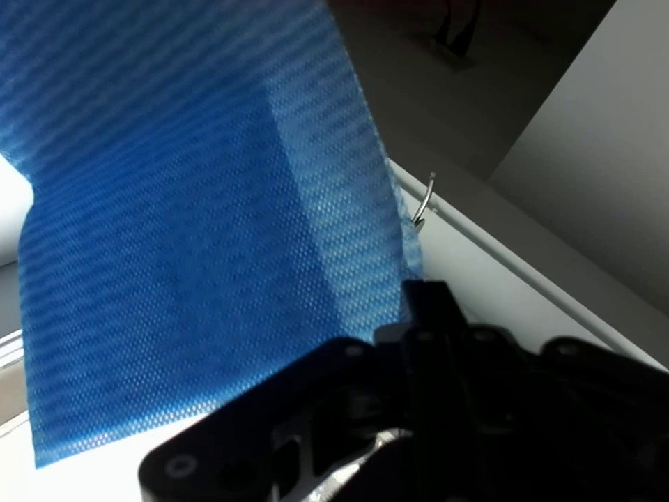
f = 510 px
camera to pixel 464,122 longer than camera to pixel 240,455?
a. No
b. Yes
Answer:
b
Distance of pixel 459,83 from the lens?
a. 0.433 m
b. 0.793 m
Answer:
b
At what distance from the camera does pixel 447,267 appear?
a. 0.241 m
b. 0.522 m
Answer:
b
Give the 3D distance separating pixel 638,355 and pixel 464,122.
a. 0.212 m
b. 0.370 m
Answer:
b
